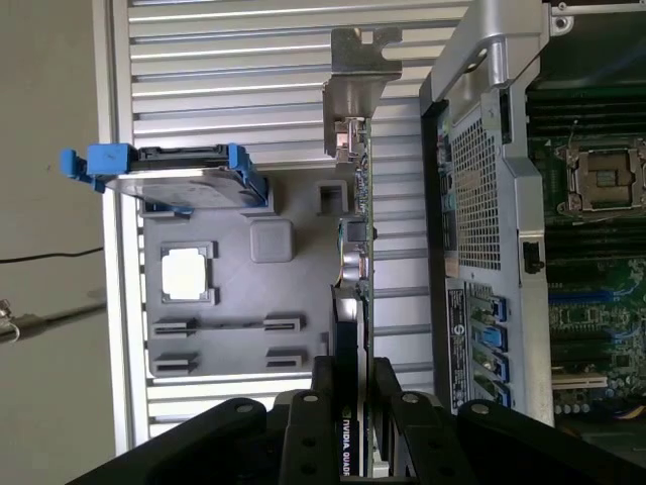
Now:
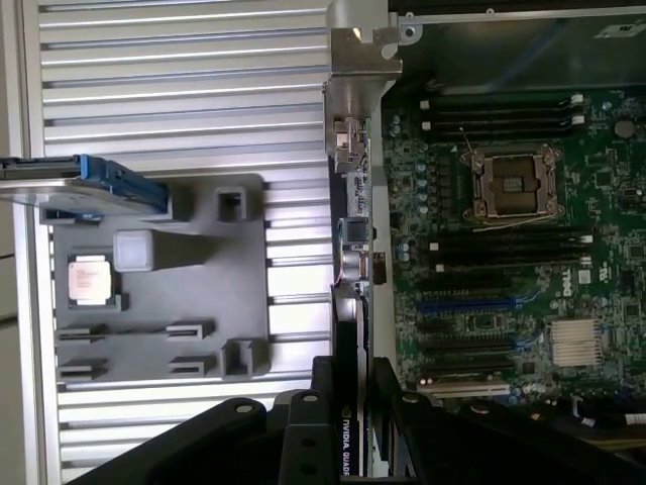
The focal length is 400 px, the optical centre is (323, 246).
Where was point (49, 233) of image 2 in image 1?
[139, 227]
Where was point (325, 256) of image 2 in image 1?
[416, 249]
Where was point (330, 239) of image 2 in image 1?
[421, 233]
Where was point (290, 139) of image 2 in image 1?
[381, 133]
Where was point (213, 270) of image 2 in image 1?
[306, 263]
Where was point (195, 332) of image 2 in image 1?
[292, 326]
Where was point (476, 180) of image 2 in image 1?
[571, 174]
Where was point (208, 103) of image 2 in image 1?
[298, 97]
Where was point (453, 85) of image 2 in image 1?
[551, 79]
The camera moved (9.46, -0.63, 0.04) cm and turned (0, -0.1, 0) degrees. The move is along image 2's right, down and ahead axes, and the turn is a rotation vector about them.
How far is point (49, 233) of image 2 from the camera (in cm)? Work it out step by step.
Same point in image 1: (139, 227)
Lens distortion: small
Corrected for the turn = (139, 227) rotated by (0, 0.1, 0) degrees = (140, 227)
Disparity in x = 140 - 49 = 91 px
Pixels from centre = 140 - 323 = -183 px
Depth = (focal length · move right - pixels from centre · move ahead) / disparity = (400 · 9.46 - (-183) · 0.04) / 91 = (3784 - (-7.32)) / 91 = 3791.32 / 91 = 41.7 cm
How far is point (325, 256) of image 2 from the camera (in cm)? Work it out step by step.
Same point in image 1: (416, 249)
Lens distortion: small
Corrected for the turn = (416, 249) rotated by (0, 0.1, 0) degrees = (417, 249)
Disparity in x = 417 - 325 = 92 px
Pixels from centre = 417 - 323 = 94 px
Depth = (focal length · move right - pixels from centre · move ahead) / disparity = (400 · 9.46 - 94 · 0.04) / 92 = (3784 - 3.76) / 92 = 3780.24 / 92 = 41.1 cm
